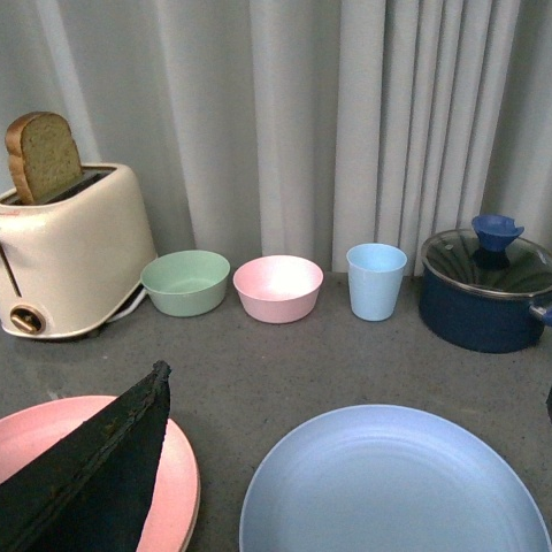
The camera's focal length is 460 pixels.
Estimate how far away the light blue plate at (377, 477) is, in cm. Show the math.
Real size ≈ 21.3 cm
Edges: (253, 478), (519, 478)
Apparent size = 519 − 253 = 266 px
Distance from the camera = focal length × real size / apparent size = 460 × 21.3 / 266 = 36.8 cm
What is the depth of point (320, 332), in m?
0.574
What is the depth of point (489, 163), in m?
0.599
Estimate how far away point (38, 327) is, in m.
0.518
